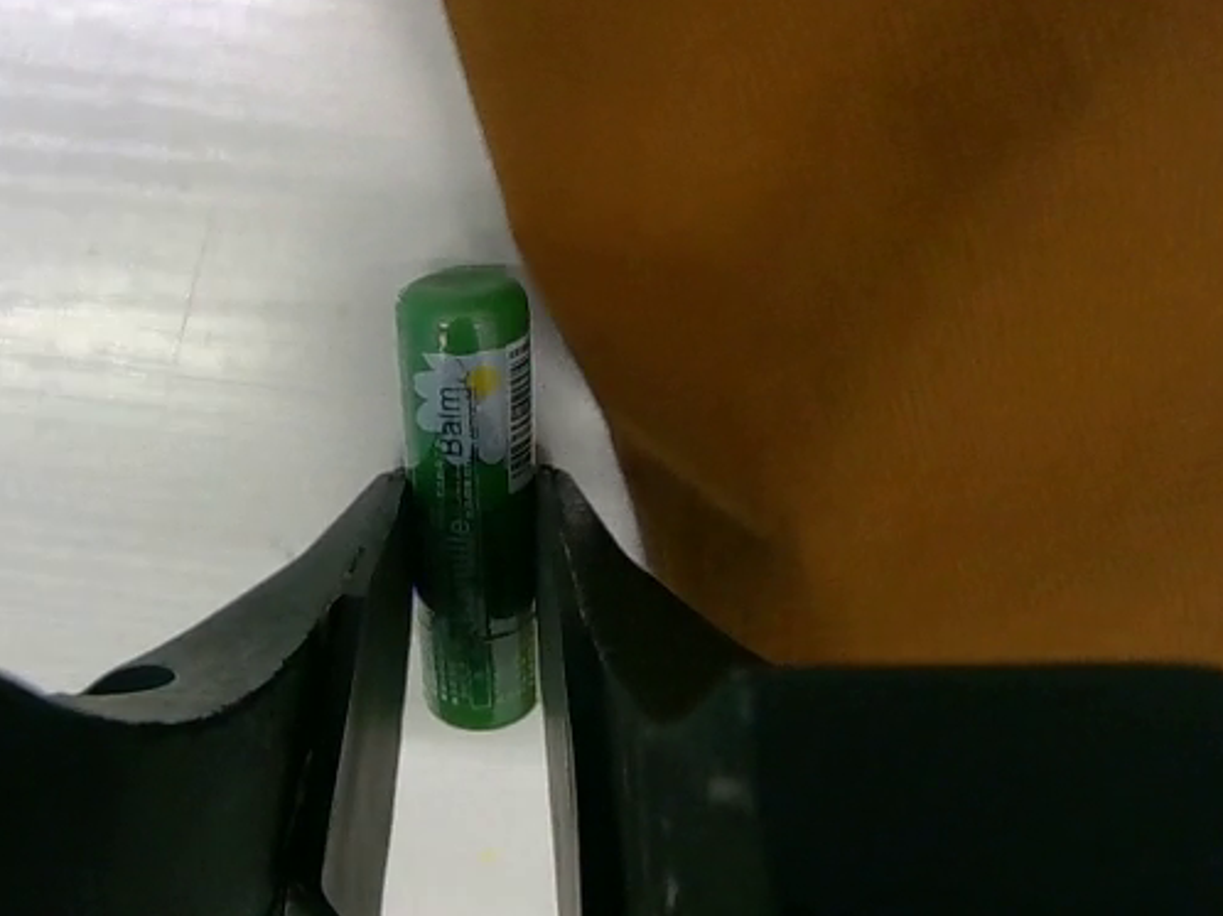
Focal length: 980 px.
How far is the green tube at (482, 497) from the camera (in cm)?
13.0
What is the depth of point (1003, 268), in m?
0.120
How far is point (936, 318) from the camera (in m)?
0.123
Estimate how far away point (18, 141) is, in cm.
13.1
